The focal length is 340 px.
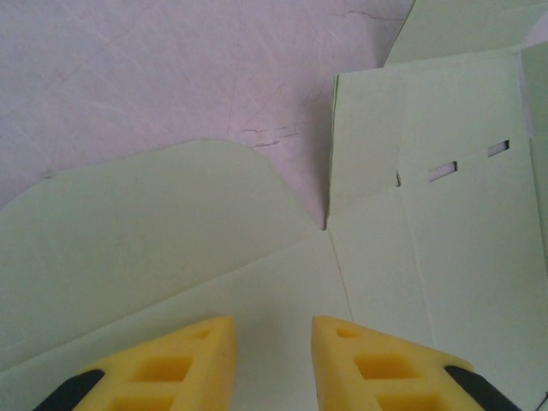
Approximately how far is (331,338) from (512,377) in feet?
0.52

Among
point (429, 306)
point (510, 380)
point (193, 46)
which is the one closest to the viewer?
point (193, 46)

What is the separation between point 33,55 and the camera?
0.07 meters

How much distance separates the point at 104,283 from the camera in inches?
3.19

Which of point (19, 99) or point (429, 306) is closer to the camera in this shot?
point (19, 99)

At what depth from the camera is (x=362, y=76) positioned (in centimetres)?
11.3

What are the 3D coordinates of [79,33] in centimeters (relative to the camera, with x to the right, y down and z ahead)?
(-4.5, -4.1, 7.9)

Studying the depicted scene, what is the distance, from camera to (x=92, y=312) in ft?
0.26

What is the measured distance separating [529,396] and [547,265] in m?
0.07

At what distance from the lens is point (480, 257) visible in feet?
0.52

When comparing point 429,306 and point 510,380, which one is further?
point 510,380

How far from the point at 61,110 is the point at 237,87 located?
0.05 meters

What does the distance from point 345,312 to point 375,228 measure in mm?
32

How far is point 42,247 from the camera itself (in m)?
0.07

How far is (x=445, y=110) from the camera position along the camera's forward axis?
14.4cm

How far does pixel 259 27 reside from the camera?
0.10 m

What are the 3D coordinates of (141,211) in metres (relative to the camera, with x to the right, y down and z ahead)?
(-0.032, 0.001, 0.085)

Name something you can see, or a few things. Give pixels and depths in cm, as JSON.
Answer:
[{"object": "sheet", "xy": [171, 231], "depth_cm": 8.9}]
